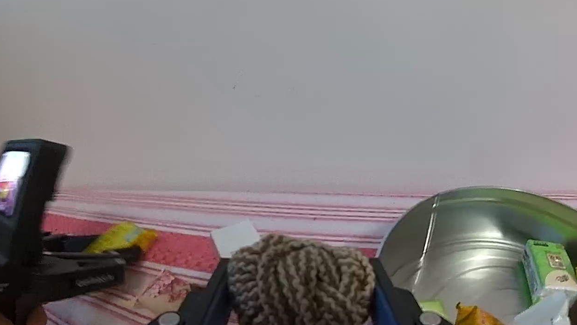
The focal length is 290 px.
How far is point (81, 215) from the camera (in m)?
0.326
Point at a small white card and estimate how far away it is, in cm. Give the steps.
Pixel: (230, 238)
Edge pixels: (216, 246), (255, 229)
Span in the image = sqrt((255 - 216)^2 + (246 - 229)^2) = 43 px
Physical span ≈ 4.4 cm
Depth = focal length * physical span / span in the image = 290 * 4.4 / 43 = 29.7 cm
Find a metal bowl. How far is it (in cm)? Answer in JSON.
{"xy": [457, 249], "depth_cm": 22.9}
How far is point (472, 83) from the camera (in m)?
0.288
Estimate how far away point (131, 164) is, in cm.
37.4
